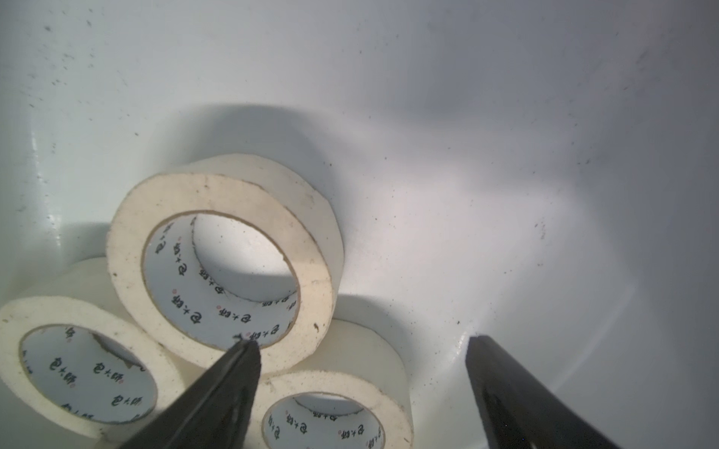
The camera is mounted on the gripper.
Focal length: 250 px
(1) how far away is the point at column 305, row 124 from the camera in this shot
Round it. Reply in plain English.
Solution: The point at column 305, row 124 sits about 5 inches away.
(2) Could you estimate how far the point at column 275, row 23 is from the camera? Round it. Reply in plain English.
Solution: Around 5 inches.
(3) Please tell me the depth of the point at column 252, row 425 as seen from the camera. Round it. Reply in plain English.
Solution: Somewhere near 7 inches.
(4) Depth estimate for the point at column 430, row 336, please. Round it. Reply in plain English.
Solution: 7 inches, roughly.
(5) What distance is the point at column 466, row 326 from the camera at? Round it. Reply in plain English.
Solution: Approximately 7 inches.
(6) Say which is more distant from the camera: the point at column 414, row 50 or the point at column 399, row 177. Reply in plain English.
Solution: My answer is the point at column 399, row 177.
